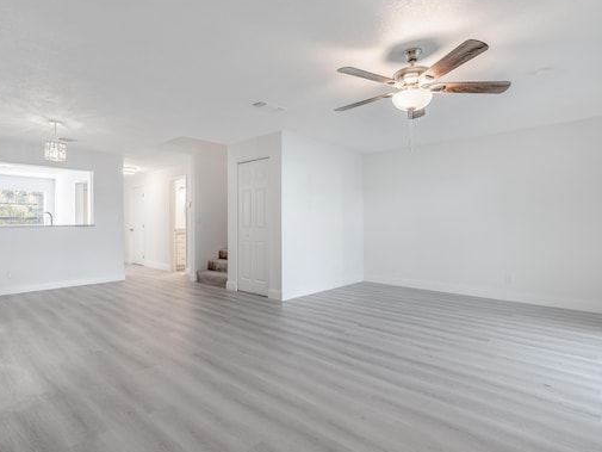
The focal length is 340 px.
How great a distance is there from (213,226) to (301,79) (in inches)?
182

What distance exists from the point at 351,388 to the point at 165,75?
10.0 ft

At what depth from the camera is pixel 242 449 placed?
1.78m

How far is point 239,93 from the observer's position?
3523mm

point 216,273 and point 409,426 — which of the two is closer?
point 409,426

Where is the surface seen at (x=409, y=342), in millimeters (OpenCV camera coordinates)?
(1052, 1139, 3374)

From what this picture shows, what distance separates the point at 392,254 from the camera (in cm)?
649

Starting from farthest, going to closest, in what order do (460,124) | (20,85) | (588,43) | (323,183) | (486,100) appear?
(323,183)
(460,124)
(486,100)
(20,85)
(588,43)

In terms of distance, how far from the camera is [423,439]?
6.20ft

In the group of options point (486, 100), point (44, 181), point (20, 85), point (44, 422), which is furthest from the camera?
point (44, 181)

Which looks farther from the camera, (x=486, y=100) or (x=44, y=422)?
(x=486, y=100)

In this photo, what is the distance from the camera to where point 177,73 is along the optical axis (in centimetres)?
299

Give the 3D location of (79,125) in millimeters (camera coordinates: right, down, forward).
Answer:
(-3081, -1390, 4527)

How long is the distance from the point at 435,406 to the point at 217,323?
8.19 ft

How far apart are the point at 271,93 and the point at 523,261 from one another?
4423 mm

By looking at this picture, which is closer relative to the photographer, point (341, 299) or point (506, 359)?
point (506, 359)

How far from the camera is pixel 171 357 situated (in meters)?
2.94

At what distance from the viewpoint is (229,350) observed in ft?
10.3

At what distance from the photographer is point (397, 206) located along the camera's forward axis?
644cm

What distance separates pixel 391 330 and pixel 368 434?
1.91 metres

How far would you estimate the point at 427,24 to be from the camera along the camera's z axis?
232 cm

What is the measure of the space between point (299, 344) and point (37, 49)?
332 cm

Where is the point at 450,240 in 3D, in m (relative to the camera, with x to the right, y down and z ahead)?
(2.51, 0.24, 5.85)
